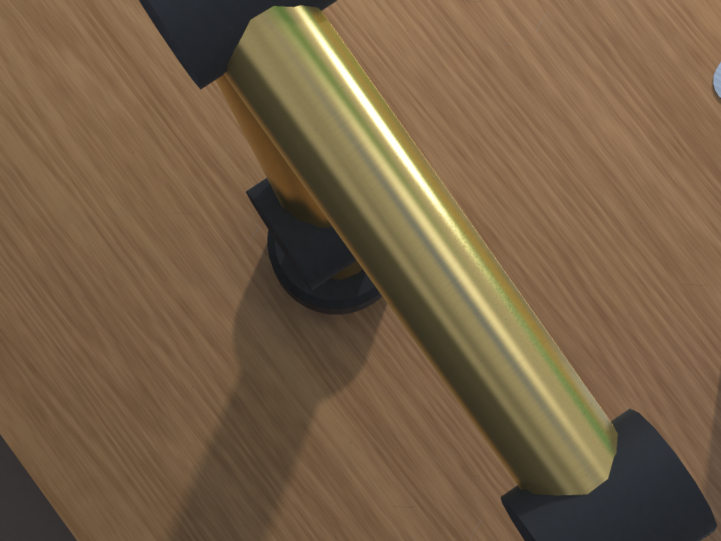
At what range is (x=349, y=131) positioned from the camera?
56.6 cm

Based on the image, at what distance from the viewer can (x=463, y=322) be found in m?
0.575

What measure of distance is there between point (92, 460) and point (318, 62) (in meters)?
0.368

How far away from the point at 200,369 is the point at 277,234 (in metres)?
0.179

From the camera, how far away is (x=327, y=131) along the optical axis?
566 millimetres

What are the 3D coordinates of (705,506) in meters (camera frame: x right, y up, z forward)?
(0.122, -0.083, 0.584)

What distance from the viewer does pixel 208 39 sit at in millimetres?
557

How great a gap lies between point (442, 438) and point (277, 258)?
13.0cm

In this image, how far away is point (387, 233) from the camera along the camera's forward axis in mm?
571

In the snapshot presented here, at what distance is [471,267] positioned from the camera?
0.576 metres

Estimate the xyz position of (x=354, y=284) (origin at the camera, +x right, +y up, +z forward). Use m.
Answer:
(-0.003, -0.007, 0.842)

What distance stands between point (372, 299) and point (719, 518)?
0.705 feet

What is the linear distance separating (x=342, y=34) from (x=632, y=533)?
399 mm

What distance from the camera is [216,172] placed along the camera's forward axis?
88.5cm

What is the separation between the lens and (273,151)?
654 millimetres

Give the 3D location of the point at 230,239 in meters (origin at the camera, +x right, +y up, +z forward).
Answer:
(-0.069, 0.017, 0.881)

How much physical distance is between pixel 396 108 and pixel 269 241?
0.350ft

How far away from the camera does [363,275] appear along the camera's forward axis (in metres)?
0.843
